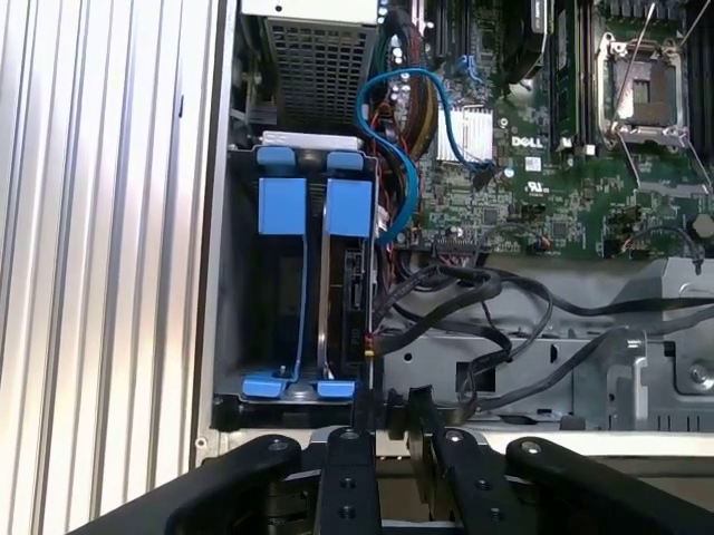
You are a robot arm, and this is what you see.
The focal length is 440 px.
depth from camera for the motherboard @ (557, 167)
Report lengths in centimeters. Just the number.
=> 35.8
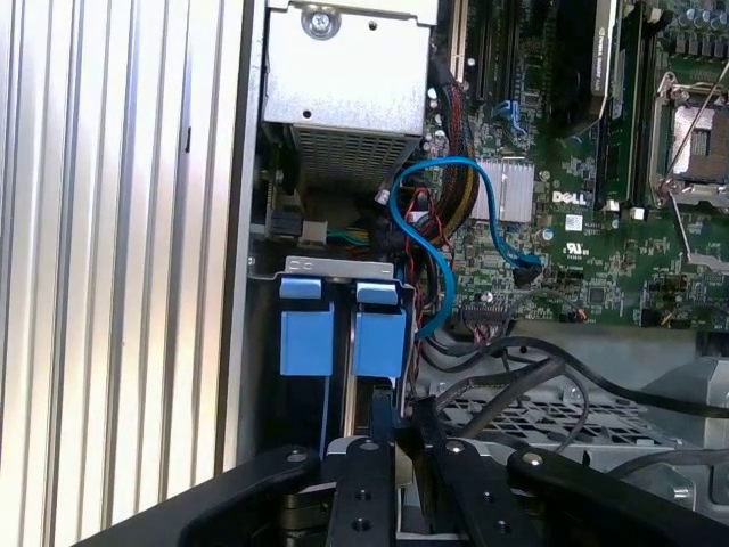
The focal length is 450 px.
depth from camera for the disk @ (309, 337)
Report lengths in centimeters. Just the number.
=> 18.2
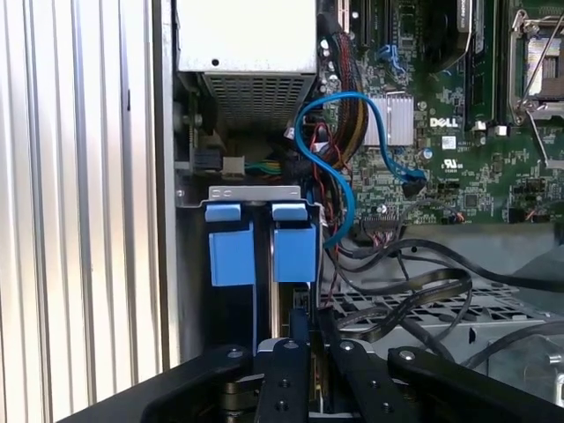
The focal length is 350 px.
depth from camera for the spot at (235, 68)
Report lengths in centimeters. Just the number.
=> 15.4
